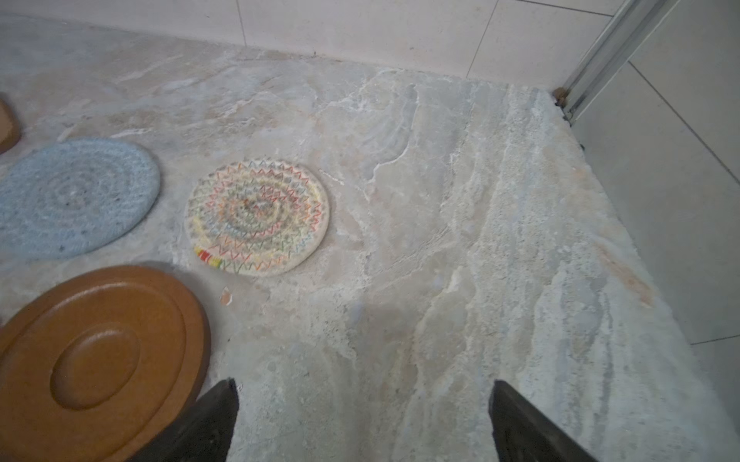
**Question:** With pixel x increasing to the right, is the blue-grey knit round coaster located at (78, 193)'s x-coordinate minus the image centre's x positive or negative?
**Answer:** Negative

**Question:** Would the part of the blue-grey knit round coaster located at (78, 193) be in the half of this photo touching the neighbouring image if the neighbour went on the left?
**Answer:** Yes

